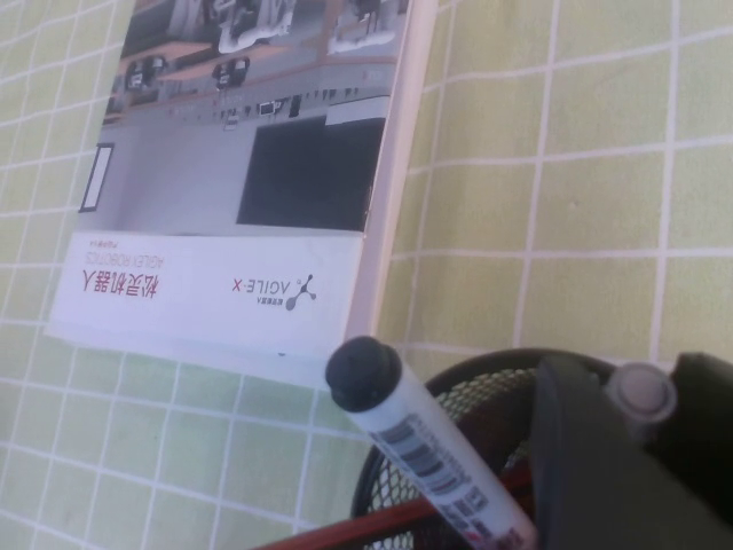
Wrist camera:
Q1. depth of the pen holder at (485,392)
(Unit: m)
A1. 0.173 meters

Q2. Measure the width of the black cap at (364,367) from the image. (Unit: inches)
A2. 0.6 inches

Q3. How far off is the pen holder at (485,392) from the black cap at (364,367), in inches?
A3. 2.0 inches

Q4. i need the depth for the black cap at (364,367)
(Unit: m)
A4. 0.134 meters

